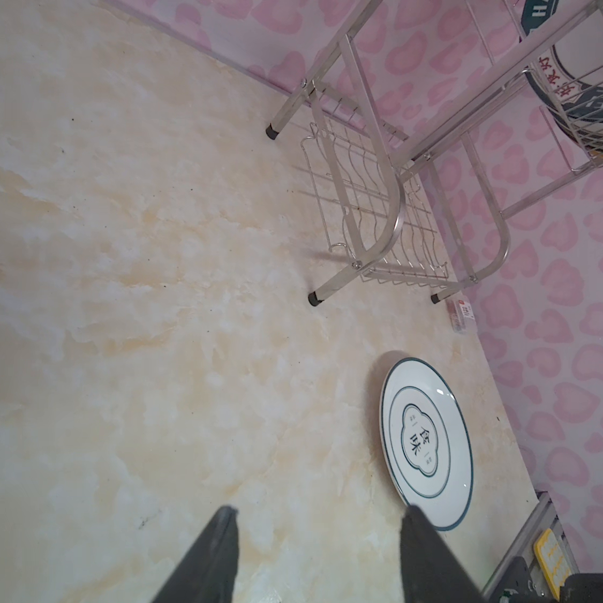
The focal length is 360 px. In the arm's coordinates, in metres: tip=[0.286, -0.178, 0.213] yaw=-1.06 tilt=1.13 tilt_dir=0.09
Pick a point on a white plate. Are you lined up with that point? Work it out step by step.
White plate: at (424, 438)
Going straight down, the gripper lands at: (100, 536)
Error right in the picture: about 0.373 m
Error up in the picture: about 0.105 m
Picture right, in the arm's axes = (cos(yaw), sin(yaw)) = (cos(-1.06), sin(-1.06)) = (0.489, -0.872)
Picture up, in the arm's axes = (-sin(yaw), cos(yaw)) = (0.872, 0.489)
Move = error right * picture right + error up * picture up = 0.373 * (0.489, -0.872) + 0.105 * (0.872, 0.489) = (0.274, -0.274) m
Goal = tip + move = (0.286, -0.178) + (0.274, -0.274) = (0.560, -0.452) m
Distance to move = sqrt(0.274^2 + (-0.274)^2) = 0.387 m
Lined up (within 0.02 m)? 0.387 >= 0.02, so no
